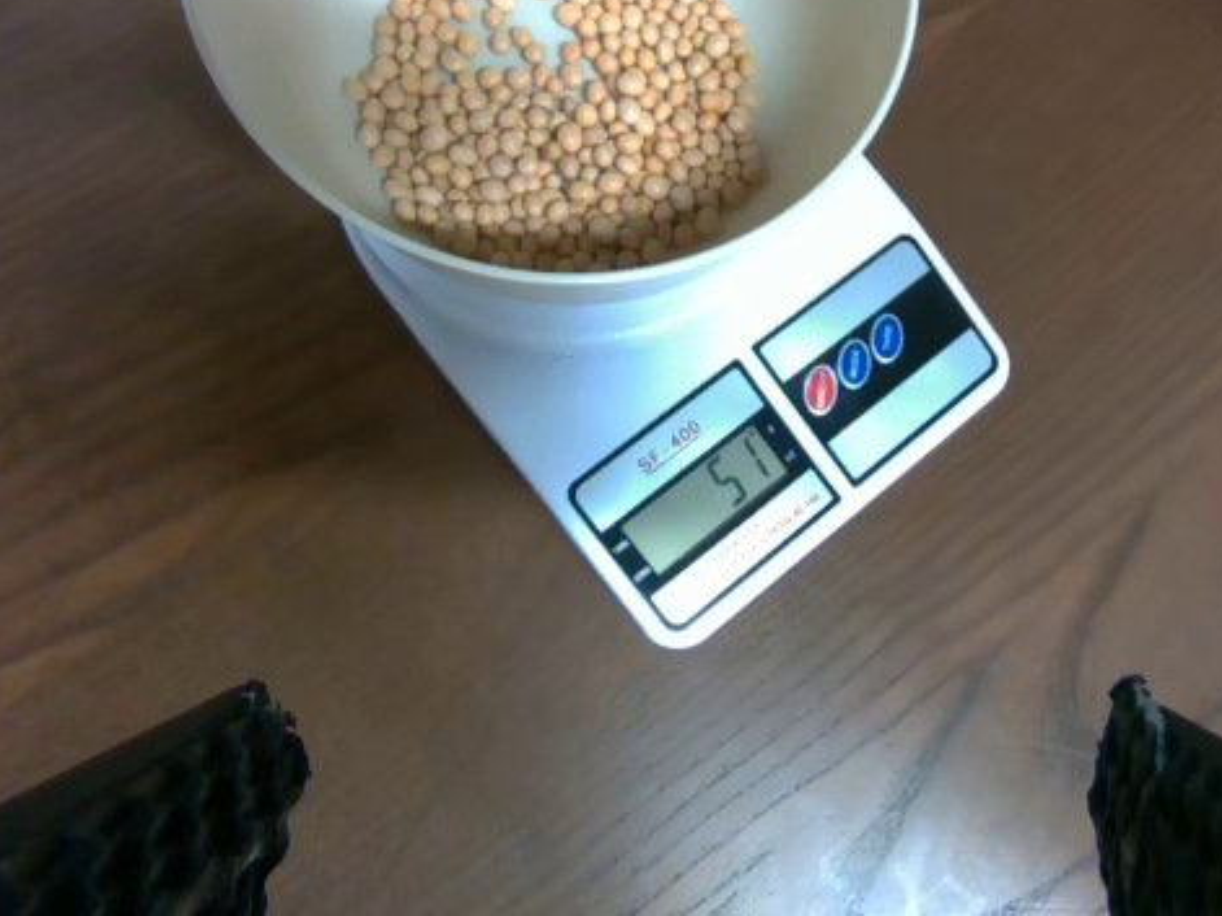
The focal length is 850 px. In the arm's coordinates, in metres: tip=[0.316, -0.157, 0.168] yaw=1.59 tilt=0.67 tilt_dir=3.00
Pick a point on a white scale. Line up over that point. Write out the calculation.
White scale: pixel (706, 413)
Spot straight below the gripper: (630, 667)
Offset right in the image: about 0.020 m
Offset up in the image: about 0.077 m
Image right, in the arm's axes = (cos(yaw), sin(yaw)) = (cos(1.59), sin(1.59)) = (-0.019, 1.000)
Image up, in the arm's axes = (-sin(yaw), cos(yaw)) = (-1.000, -0.019)
Move = offset right * image right + offset up * image up = 0.020 * (-0.019, 1.000) + 0.077 * (-1.000, -0.019) = (-0.077, 0.019) m
New position = tip + move = (0.316, -0.157) + (-0.077, 0.019) = (0.239, -0.138) m
Distance to move = sqrt((-0.077)^2 + 0.019^2) = 0.079 m
Lined up before moving (within 0.02 m)? 0.079 >= 0.02, so no
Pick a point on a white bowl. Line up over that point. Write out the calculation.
White bowl: pixel (286, 32)
Spot straight below the gripper: (630, 667)
Offset right in the image: about -0.094 m
Offset up in the image: about 0.159 m
Image right, in the arm's axes = (cos(yaw), sin(yaw)) = (cos(1.59), sin(1.59)) = (-0.019, 1.000)
Image up, in the arm's axes = (-sin(yaw), cos(yaw)) = (-1.000, -0.019)
Move = offset right * image right + offset up * image up = -0.094 * (-0.019, 1.000) + 0.159 * (-1.000, -0.019) = (-0.157, -0.097) m
New position = tip + move = (0.316, -0.157) + (-0.157, -0.097) = (0.159, -0.254) m
Distance to move = sqrt((-0.157)^2 + (-0.097)^2) = 0.185 m
Lined up before moving (within 0.02 m)? 0.185 >= 0.02, so no
